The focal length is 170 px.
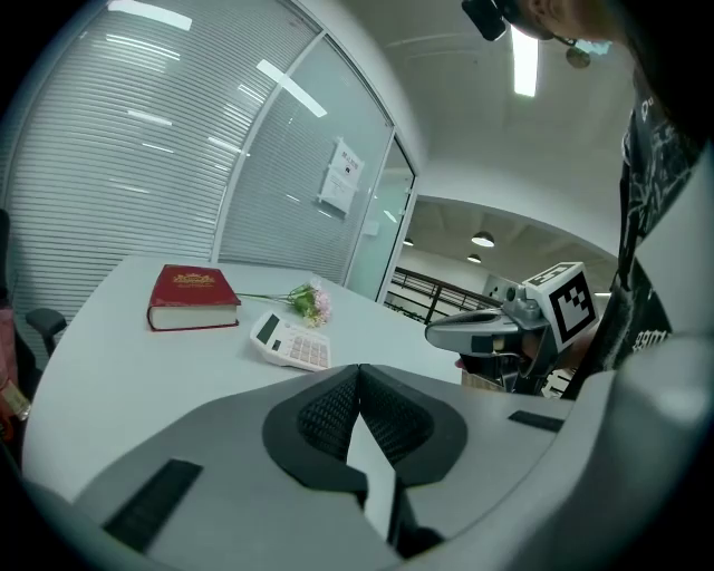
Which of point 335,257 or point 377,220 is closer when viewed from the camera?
point 335,257

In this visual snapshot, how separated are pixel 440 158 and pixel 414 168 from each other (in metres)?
0.631

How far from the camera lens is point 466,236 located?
3939 millimetres

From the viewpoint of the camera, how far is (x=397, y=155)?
171.0cm

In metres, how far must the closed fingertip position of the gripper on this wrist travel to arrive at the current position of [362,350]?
0.296

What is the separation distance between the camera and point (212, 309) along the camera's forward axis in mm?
265

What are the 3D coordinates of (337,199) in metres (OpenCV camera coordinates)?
(-0.139, -0.644, 1.177)

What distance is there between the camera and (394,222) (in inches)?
87.12

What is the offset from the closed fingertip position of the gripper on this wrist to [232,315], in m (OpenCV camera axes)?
(-0.264, 0.010, 0.192)

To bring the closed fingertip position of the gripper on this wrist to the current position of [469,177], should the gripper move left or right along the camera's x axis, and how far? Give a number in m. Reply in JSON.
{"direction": "right", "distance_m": 1.633}

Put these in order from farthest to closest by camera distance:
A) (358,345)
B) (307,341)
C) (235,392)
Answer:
1. (358,345)
2. (307,341)
3. (235,392)

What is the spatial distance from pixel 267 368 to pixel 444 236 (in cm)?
498.4

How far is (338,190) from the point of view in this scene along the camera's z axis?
1150mm

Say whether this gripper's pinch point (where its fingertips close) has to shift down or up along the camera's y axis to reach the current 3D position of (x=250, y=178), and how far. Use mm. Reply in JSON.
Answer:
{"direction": "up", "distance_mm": 588}

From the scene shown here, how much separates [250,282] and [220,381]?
492mm

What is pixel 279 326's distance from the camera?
32.1cm

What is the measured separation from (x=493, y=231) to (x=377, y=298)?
12.994 feet

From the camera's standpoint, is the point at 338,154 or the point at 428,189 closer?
the point at 338,154

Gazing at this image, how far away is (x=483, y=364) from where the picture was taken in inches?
6.47

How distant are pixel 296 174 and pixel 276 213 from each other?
26.8 cm

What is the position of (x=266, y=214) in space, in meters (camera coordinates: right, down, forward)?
(-0.498, -0.389, 0.829)

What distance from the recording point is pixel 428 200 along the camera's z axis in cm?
236.5

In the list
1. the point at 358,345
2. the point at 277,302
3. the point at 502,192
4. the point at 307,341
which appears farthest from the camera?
the point at 502,192

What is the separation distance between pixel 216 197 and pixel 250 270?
1.262ft

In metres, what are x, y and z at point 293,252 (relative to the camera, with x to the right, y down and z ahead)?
(-0.414, -0.215, 1.074)

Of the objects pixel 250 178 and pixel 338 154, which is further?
pixel 338 154

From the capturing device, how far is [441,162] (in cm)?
212.6
